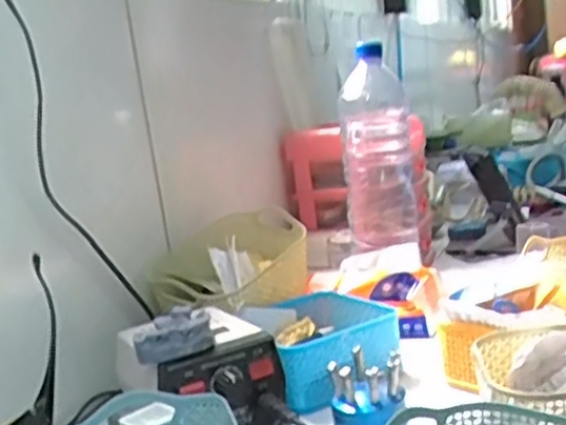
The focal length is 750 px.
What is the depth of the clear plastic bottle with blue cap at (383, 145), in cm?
90.3
